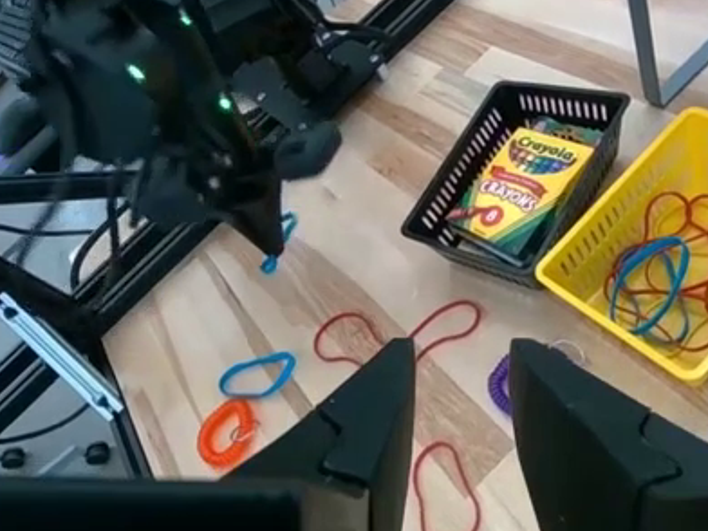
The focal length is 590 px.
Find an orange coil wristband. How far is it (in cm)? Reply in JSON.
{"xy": [235, 409], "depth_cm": 48.2}
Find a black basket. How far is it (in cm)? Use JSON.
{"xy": [521, 102], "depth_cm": 47.1}
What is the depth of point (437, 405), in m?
0.407
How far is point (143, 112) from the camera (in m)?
0.328
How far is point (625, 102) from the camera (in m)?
0.405
